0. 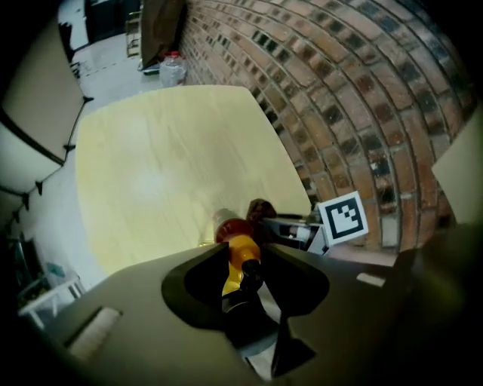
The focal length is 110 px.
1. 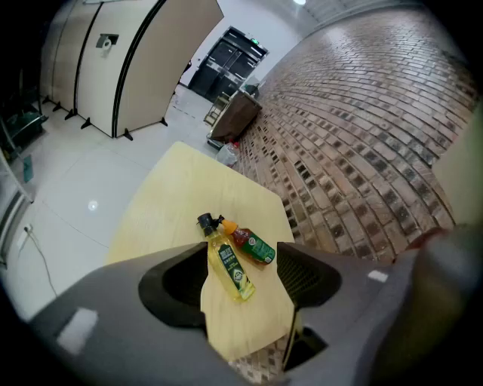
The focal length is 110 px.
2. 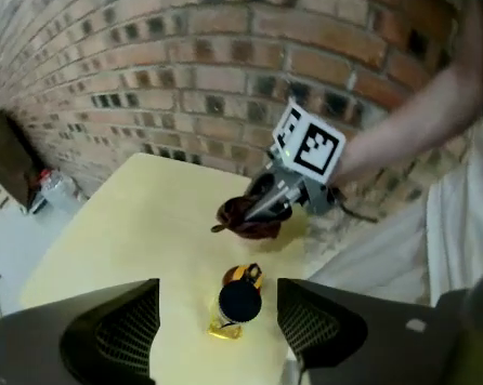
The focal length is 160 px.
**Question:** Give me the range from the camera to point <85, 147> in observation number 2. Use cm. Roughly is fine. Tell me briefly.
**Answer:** 60 cm.

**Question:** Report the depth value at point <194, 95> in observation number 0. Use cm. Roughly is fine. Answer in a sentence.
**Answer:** It's roughly 28 cm from the lens.

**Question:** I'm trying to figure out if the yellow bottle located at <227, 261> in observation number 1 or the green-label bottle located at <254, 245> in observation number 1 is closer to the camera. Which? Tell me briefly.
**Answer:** The yellow bottle, it seems.

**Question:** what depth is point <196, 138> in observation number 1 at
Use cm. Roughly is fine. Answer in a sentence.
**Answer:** It's roughly 184 cm from the lens.

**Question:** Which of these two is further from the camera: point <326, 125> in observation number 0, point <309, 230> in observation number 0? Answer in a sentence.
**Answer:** Point <326, 125> in observation number 0 is the more distant one.

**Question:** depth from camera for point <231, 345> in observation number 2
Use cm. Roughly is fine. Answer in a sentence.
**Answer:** I'd estimate 22 cm.

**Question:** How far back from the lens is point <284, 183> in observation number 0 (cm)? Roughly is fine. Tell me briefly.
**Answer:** Somewhere near 36 cm.

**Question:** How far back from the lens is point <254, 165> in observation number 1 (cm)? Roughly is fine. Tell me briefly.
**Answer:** About 113 cm.

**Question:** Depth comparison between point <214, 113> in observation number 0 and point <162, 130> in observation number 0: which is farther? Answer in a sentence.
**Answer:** Point <214, 113> in observation number 0 is the more distant one.

